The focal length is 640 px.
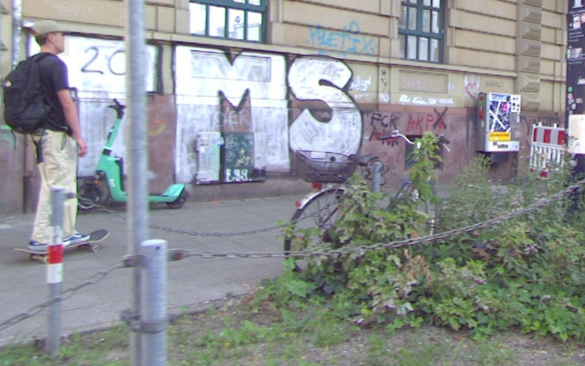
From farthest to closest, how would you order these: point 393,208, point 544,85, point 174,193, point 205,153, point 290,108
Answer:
point 544,85
point 290,108
point 205,153
point 174,193
point 393,208

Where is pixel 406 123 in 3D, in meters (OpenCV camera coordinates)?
(1.86, -0.92, 10.26)

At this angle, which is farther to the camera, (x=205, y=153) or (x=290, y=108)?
(x=290, y=108)

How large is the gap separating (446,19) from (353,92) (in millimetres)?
2408

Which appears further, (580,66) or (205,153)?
(580,66)

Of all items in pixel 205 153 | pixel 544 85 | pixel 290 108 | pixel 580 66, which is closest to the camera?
pixel 205 153

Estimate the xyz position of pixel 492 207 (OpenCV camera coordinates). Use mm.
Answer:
(1738, 217, 5395)

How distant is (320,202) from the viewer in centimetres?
481

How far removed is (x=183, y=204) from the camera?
7934mm

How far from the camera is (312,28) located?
9201 mm

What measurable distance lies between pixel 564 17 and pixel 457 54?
172 inches

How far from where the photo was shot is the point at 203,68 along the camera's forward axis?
27.5 feet

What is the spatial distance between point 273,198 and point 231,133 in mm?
984

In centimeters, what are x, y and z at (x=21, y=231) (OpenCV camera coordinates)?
(-203, 33, 542)

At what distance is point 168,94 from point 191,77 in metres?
0.35

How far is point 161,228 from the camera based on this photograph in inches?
259

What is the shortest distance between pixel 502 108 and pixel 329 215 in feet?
24.5

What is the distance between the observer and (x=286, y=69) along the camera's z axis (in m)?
8.99

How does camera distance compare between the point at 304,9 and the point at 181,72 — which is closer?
the point at 181,72

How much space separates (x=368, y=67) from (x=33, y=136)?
5648 mm

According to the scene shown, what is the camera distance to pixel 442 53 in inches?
421

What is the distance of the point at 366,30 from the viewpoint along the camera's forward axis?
9770 millimetres

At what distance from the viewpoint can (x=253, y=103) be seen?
8.74m
